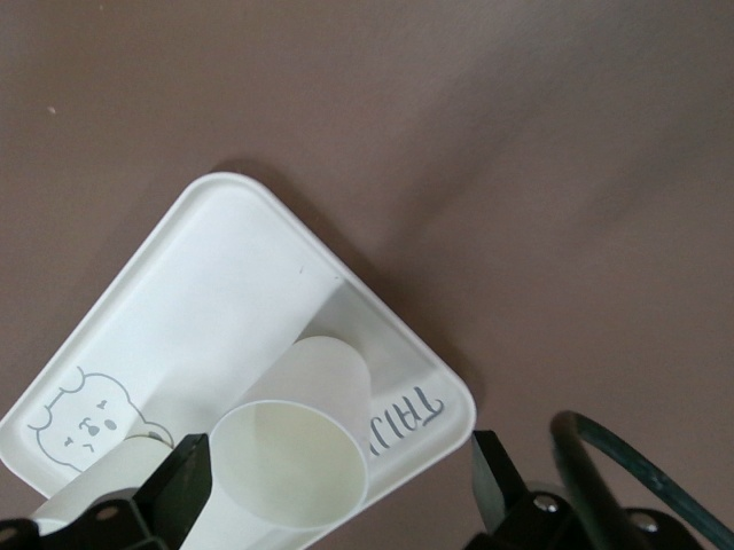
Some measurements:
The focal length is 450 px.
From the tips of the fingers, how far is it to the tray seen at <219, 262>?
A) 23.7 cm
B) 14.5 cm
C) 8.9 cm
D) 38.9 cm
B) 14.5 cm
